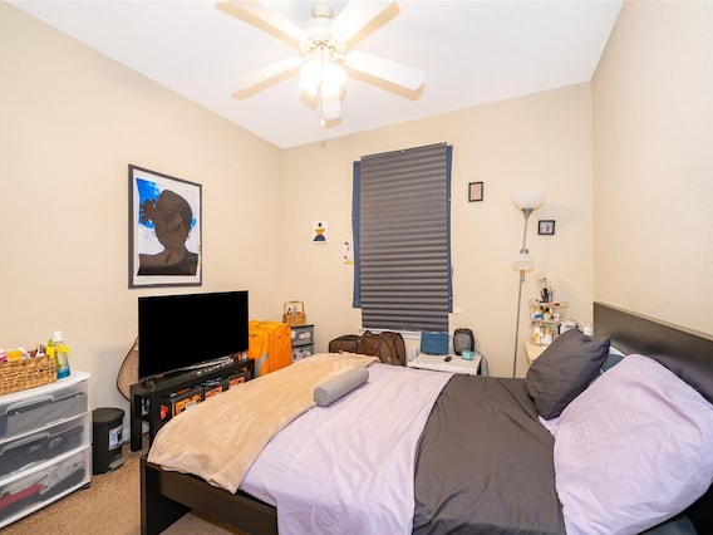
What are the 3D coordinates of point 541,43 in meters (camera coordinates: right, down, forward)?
(1.33, -1.61, 2.31)

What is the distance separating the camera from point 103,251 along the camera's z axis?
242cm

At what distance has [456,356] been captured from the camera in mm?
3148

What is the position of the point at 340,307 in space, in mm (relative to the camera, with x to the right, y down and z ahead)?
(-185, 471, 3853)

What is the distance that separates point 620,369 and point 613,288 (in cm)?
119

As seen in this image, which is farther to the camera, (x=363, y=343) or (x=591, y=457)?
(x=363, y=343)

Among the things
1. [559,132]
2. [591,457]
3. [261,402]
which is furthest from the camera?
[559,132]

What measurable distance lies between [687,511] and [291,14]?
2.97 m

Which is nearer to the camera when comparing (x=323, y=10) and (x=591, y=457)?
(x=591, y=457)

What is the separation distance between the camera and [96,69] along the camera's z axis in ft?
7.73

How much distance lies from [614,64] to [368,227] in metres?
2.36

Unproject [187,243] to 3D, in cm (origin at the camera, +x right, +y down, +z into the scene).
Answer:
(-155, -23, 299)

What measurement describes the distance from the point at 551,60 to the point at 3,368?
4.07m

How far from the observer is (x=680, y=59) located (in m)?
1.30

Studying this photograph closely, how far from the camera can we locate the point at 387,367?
2500mm

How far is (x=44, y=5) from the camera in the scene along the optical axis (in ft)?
6.50

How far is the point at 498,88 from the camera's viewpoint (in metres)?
2.89

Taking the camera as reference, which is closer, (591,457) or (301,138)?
(591,457)

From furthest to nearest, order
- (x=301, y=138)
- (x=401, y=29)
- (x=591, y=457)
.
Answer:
(x=301, y=138) > (x=401, y=29) > (x=591, y=457)

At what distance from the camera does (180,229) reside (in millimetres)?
2925

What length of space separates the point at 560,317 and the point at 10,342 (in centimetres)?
395

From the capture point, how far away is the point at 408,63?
8.29ft

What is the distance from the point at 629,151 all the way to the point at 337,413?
2229 mm
